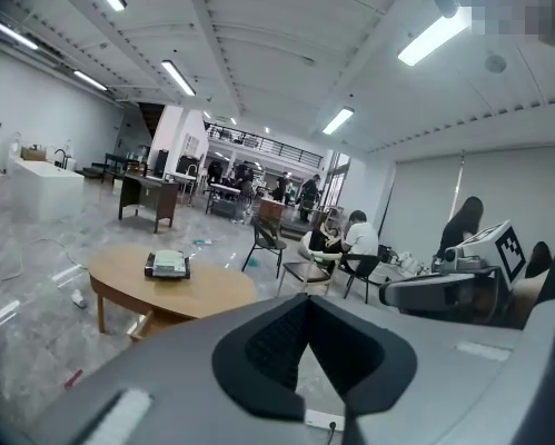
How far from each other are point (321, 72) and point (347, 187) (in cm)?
351.9

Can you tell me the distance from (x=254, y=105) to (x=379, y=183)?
3.70 metres

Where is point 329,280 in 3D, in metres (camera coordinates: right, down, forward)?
(0.483, 0.563, 1.502)

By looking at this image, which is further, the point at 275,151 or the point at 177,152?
the point at 275,151

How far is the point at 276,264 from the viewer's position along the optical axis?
2.58 m

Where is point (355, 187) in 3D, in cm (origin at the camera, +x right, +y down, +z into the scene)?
(240.0, -109.3, 477.9)

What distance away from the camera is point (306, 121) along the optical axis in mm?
3774

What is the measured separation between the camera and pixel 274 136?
5.29 m

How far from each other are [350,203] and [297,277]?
424.0 centimetres

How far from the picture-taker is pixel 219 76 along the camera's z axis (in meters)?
2.33

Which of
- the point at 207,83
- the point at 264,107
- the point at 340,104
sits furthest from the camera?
the point at 264,107

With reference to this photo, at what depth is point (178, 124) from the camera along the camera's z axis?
4.08m

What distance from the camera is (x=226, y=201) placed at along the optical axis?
4.53 m

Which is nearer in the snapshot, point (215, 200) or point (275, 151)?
point (215, 200)

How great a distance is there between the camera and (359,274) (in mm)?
1809

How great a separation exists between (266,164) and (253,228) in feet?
8.32

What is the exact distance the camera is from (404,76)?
1.27 m

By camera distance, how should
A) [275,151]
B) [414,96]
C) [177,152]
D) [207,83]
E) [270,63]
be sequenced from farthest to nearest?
[275,151]
[177,152]
[207,83]
[270,63]
[414,96]

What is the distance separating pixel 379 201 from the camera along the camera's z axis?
3524mm

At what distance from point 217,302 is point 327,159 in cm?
549.4

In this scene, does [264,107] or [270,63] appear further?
[264,107]

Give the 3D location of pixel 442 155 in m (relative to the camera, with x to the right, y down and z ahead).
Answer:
(2.931, -1.217, 2.027)

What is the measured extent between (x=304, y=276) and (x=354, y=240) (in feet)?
2.69
